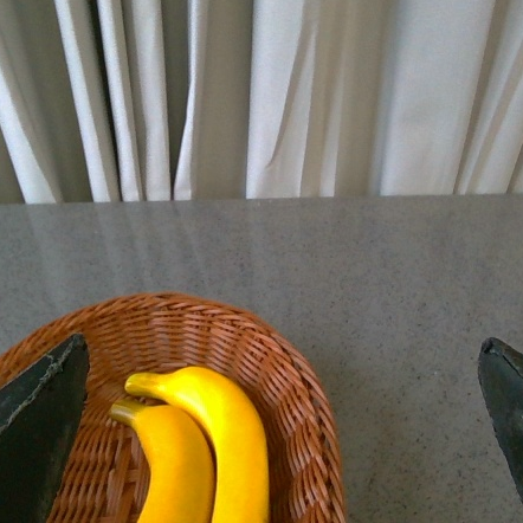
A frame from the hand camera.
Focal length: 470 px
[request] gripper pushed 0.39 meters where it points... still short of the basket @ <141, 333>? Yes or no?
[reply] no
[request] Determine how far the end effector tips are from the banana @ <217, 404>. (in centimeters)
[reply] 23.0 centimeters
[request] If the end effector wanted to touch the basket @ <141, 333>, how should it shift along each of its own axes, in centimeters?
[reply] left 9.2 centimeters, then down 18.0 centimeters, then forward 21.5 centimeters
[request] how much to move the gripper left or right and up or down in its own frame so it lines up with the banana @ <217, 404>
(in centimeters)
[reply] left 2.7 centimeters, then down 17.9 centimeters
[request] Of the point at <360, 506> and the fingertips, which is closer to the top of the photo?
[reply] the fingertips
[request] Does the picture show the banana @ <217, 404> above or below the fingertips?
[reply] below
